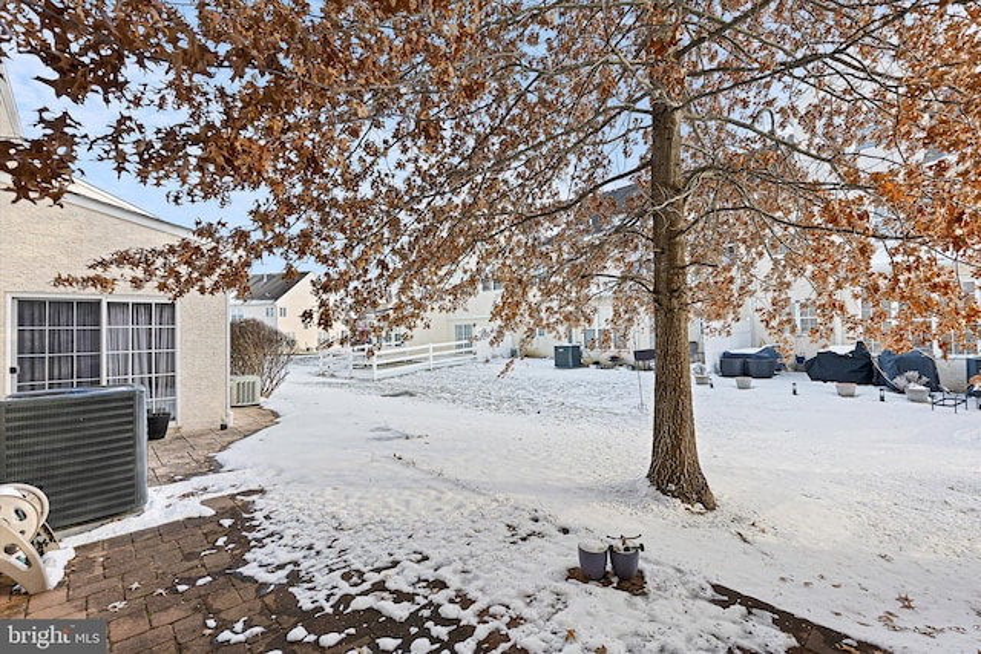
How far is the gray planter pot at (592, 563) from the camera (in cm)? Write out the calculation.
Opposite edges: (592, 540), (592, 580)
Real size ≈ 29.5 cm
Apparent size = 580 − 540 = 40 px
Focal length ≈ 460 px
Depth = focal length × real size / apparent size = 460 × 29.5 / 40 = 339.2 cm
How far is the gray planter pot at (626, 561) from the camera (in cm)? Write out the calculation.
Opposite edges: (622, 534), (622, 582)
Real size ≈ 34.7 cm
Apparent size = 582 − 534 = 48 px
Depth = focal length × real size / apparent size = 460 × 34.7 / 48 = 332.5 cm
